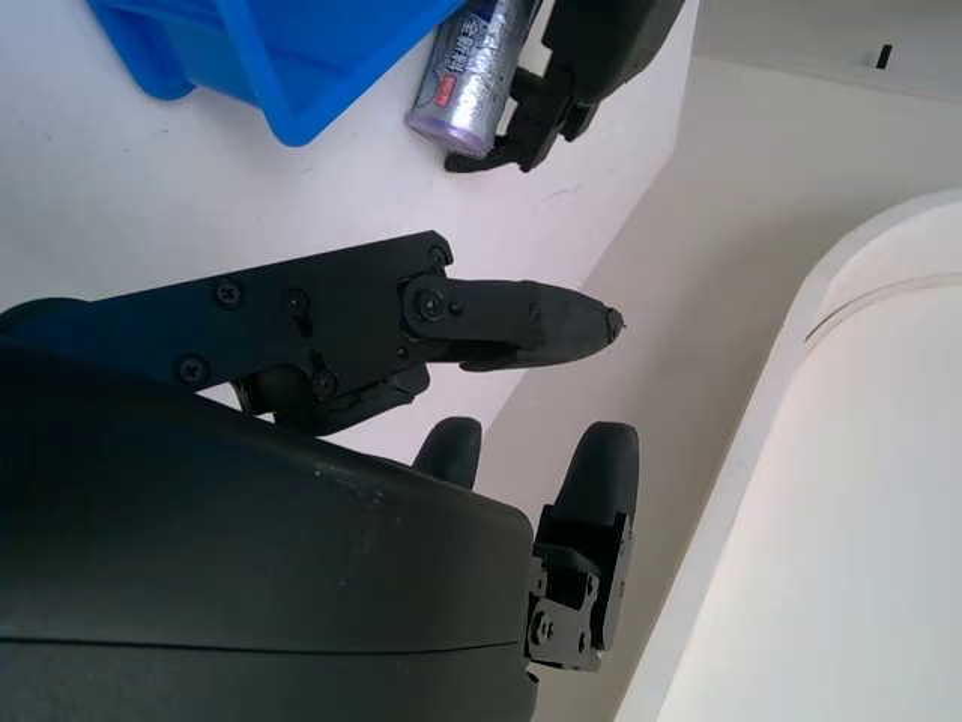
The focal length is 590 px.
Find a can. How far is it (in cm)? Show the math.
Position in the image: (466, 89)
Edge pixels: (431, 55), (510, 80)
Span in pixels = sqrt((510 - 431)^2 + (80 - 55)^2) = 83 px
Physical span ≈ 4.5 cm
Distance from the camera = focal length * physical span / span in pixels = 590 * 4.5 / 83 = 32.0 cm
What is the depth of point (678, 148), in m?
1.127
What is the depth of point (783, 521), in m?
0.750
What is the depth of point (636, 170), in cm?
71.1
